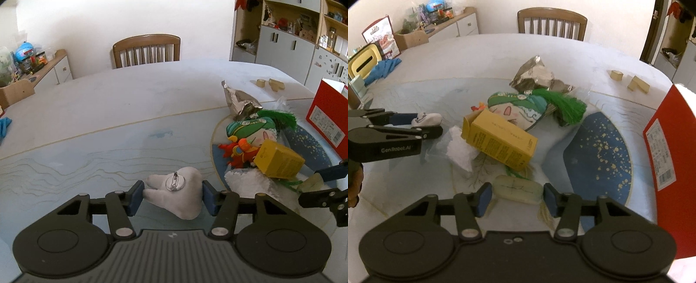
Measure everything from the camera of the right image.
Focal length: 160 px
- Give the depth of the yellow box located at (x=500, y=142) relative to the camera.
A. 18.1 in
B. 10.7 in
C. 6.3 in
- C
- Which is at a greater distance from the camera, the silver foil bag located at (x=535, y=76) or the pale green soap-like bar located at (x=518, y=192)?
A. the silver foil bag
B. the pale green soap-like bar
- A
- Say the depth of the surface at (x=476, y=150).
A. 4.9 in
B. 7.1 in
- B
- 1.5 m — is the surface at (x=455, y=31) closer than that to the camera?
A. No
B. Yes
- B
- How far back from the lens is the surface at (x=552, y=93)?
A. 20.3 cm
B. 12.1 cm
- A
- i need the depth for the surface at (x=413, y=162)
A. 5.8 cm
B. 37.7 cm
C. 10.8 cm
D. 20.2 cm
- D
